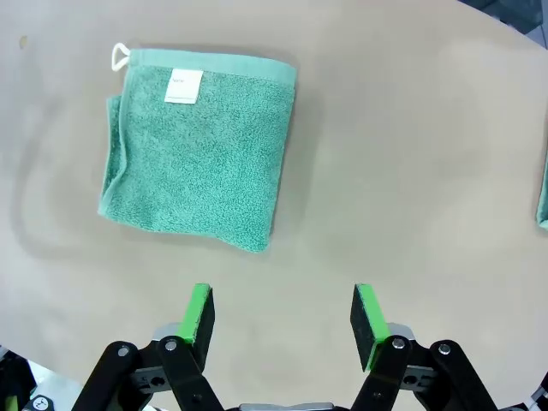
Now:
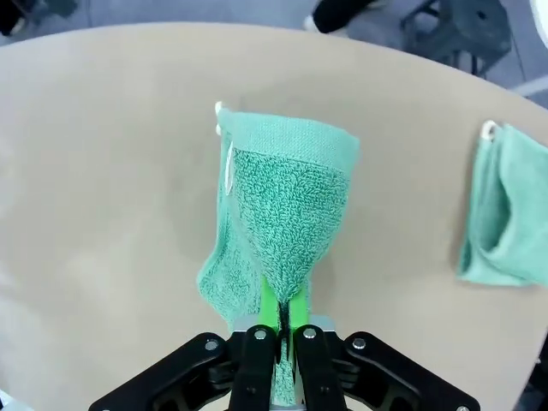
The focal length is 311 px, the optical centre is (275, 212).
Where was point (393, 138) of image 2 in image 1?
[498, 95]
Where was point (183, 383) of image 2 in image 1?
on the gripper
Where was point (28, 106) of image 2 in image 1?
[97, 31]
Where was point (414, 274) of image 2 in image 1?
[507, 219]
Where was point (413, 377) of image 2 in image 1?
on the gripper
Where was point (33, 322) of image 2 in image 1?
[99, 287]
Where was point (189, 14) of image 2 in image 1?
out of view
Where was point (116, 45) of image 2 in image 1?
out of view
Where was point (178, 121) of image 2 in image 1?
[308, 52]
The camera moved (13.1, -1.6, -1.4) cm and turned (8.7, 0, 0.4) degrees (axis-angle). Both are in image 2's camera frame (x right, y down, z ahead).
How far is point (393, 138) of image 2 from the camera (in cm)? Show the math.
Same point in image 1: (498, 95)
Lens distortion: too large to triangulate
Depth ≈ 30.3 cm
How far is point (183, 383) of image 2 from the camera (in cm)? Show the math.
Same point in image 1: it moves with the camera, so can't triangulate
Depth ≈ 8.6 cm
